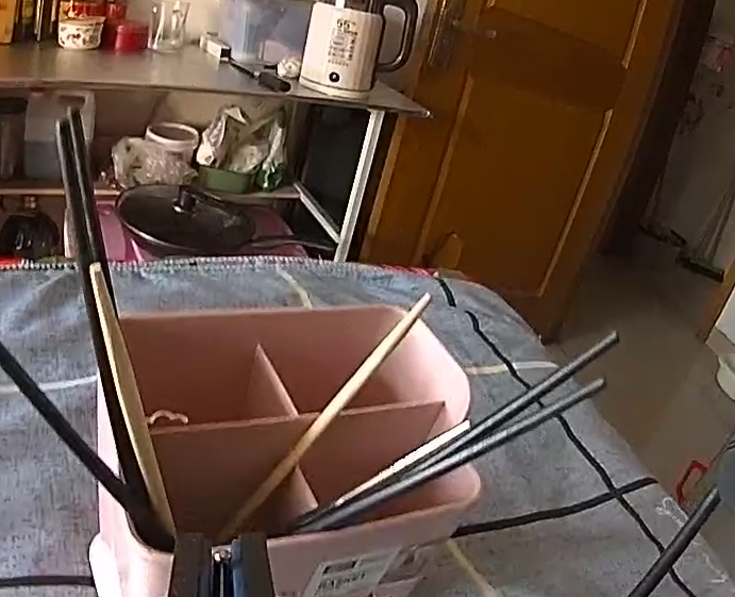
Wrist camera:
the spot at (x=32, y=476) depth (meters): 0.32
the spot at (x=521, y=54) depth (meters): 1.50
nearest pick (the spot at (x=612, y=141), the spot at (x=405, y=551)): spot at (x=405, y=551)
